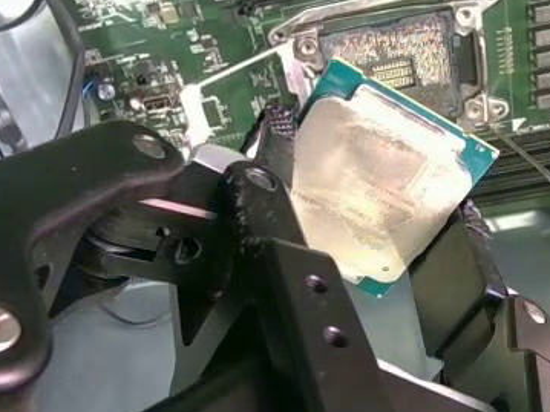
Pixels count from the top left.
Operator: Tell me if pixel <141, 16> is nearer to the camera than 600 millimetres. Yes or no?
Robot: Yes.
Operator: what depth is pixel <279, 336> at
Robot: 77 millimetres.
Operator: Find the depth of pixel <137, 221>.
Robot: 102 millimetres.
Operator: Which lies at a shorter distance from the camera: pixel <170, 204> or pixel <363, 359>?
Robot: Pixel <363, 359>.
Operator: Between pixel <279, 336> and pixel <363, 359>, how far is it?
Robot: 11 millimetres.
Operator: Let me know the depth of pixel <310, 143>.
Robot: 137 millimetres.
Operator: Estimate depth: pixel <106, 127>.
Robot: 103 millimetres.
